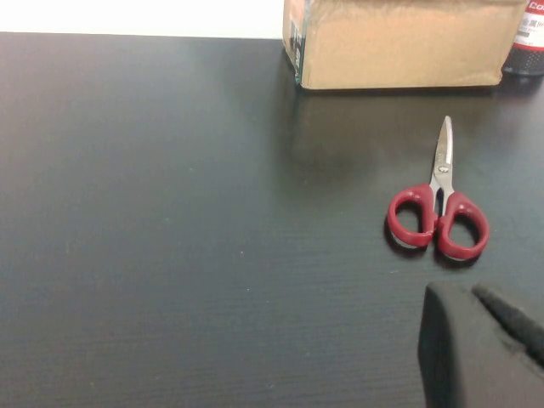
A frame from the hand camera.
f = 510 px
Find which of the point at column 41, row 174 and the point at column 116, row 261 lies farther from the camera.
The point at column 41, row 174
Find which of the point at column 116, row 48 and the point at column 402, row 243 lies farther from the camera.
The point at column 116, row 48
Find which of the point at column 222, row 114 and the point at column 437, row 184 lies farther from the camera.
The point at column 222, row 114
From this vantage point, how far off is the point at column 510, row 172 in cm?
Approx. 39.9 centimeters
